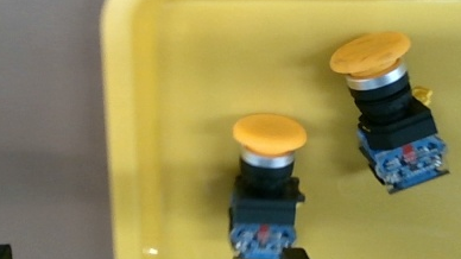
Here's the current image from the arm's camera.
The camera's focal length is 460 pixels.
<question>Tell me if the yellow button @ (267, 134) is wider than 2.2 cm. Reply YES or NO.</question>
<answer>YES.</answer>
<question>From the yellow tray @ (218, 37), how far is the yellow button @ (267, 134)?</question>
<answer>6.0 cm.</answer>
